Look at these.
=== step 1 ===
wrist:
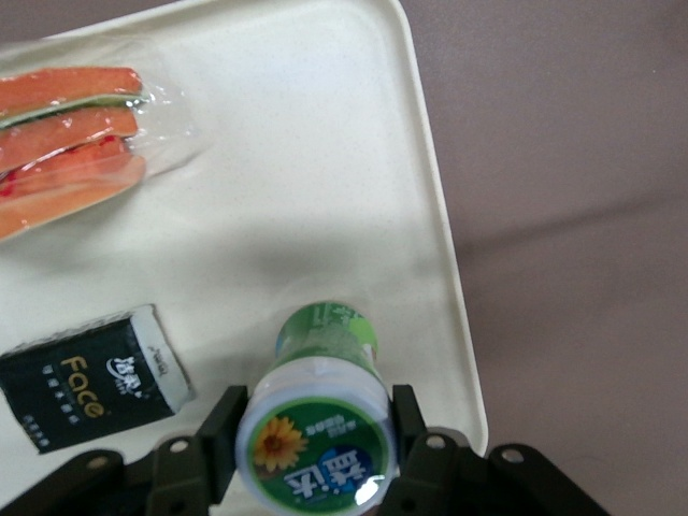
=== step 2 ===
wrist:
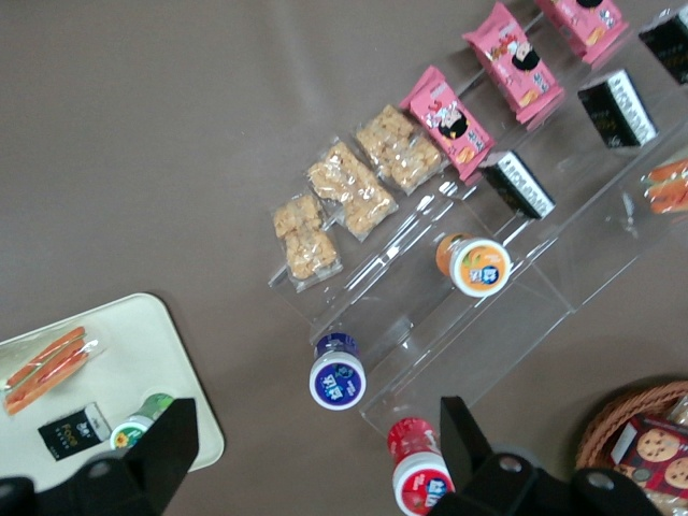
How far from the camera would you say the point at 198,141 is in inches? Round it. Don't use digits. twenty-one inches
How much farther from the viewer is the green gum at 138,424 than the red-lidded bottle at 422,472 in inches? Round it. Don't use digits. six inches
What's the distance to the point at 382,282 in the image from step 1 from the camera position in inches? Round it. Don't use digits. eight inches
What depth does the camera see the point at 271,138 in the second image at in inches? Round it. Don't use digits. twenty-one inches
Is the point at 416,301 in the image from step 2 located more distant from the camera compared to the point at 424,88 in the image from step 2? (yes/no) yes
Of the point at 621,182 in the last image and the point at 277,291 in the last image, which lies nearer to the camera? the point at 621,182 in the last image
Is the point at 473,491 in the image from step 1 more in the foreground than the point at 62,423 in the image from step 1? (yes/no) yes
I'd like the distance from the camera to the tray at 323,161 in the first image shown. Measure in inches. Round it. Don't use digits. eight inches
